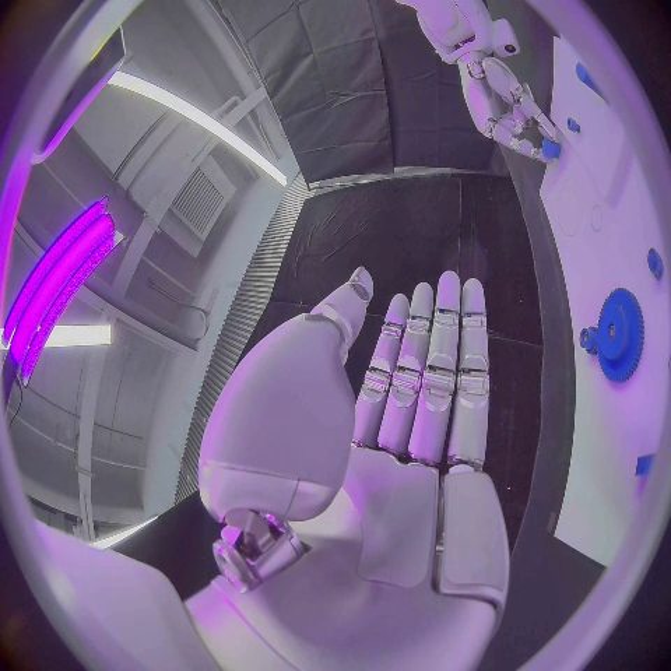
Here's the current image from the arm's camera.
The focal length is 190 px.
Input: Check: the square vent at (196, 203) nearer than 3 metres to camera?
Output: yes
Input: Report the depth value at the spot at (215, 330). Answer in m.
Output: 1.36
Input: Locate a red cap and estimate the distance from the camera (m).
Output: not visible
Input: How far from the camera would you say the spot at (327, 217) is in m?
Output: 1.17
